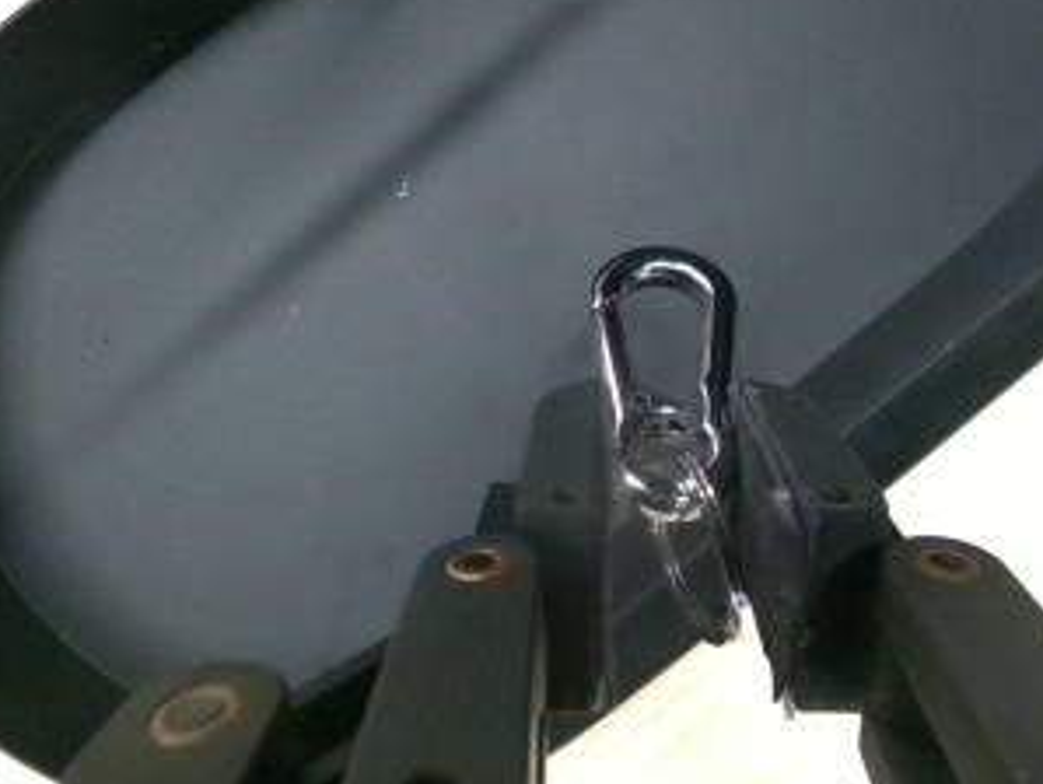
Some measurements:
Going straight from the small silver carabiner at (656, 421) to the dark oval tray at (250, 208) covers 10.0 cm.
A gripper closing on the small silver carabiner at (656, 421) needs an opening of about 1.8 cm.
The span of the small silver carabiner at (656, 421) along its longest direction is 4.0 cm.
